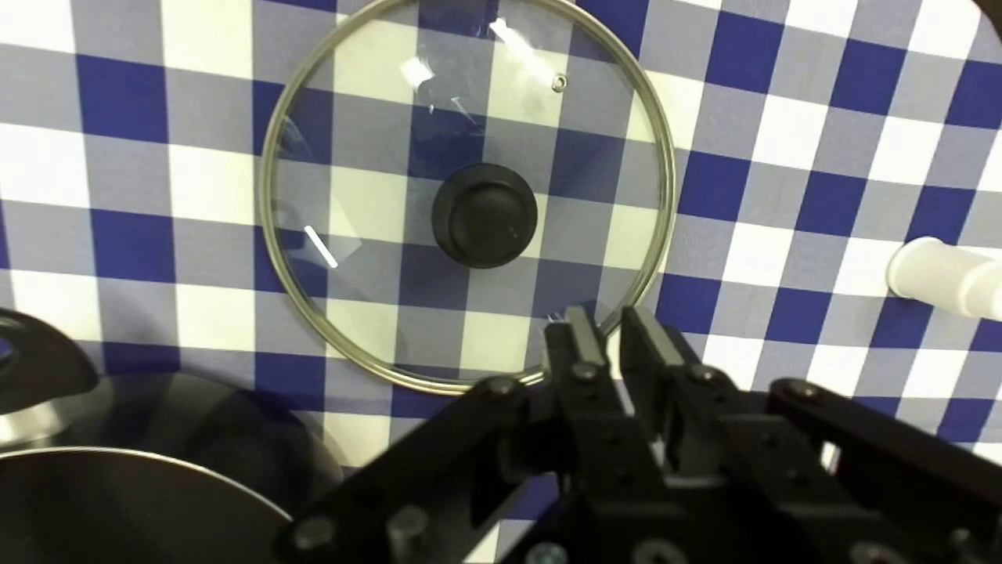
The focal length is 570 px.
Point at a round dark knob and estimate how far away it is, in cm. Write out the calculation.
Location: (485, 214)
Opposite edges: (433, 216), (537, 216)
Apparent size = 537 - 433 = 104 px
Real size ≈ 5.7 cm
Depth = focal length * real size / apparent size = 570 * 5.7 / 104 = 31.2 cm
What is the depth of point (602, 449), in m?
0.096
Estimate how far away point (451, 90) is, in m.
0.333
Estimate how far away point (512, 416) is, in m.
0.111
